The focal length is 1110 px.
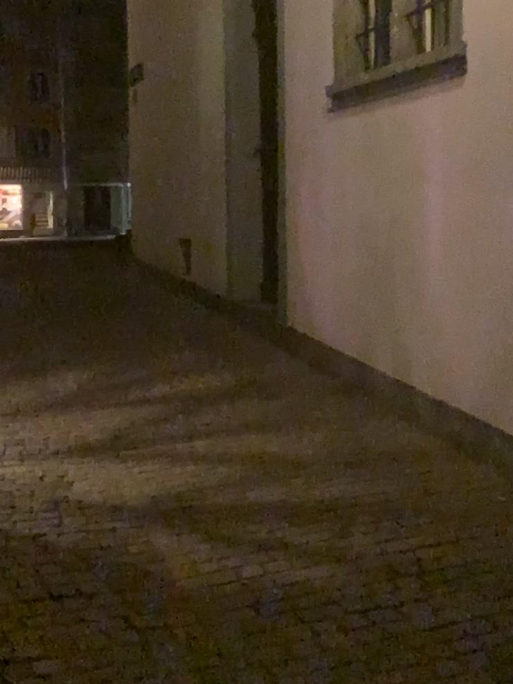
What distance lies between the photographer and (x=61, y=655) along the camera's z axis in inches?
129

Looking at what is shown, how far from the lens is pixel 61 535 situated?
4231 millimetres

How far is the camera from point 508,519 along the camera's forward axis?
167 inches

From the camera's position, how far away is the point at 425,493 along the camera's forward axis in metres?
4.60
